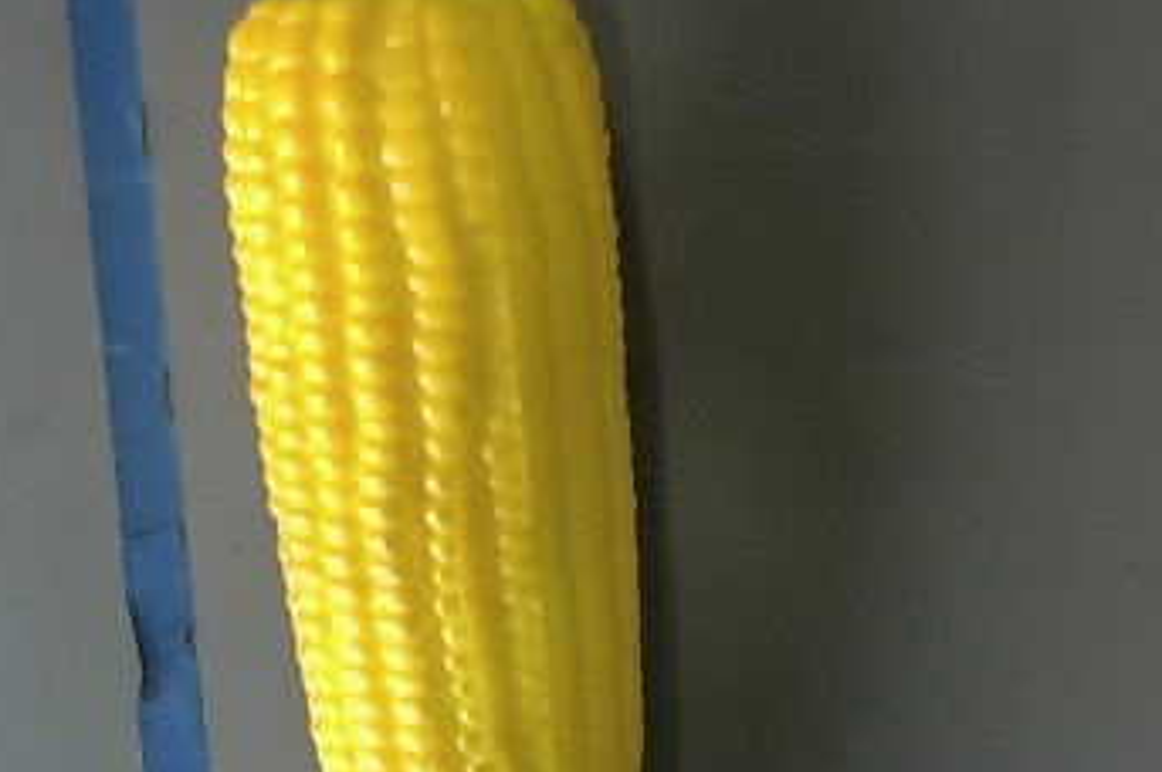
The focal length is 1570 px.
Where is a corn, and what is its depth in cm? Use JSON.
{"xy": [421, 187], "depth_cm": 19.5}
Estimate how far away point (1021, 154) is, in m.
0.237
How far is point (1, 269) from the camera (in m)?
0.239
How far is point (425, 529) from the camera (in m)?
0.203
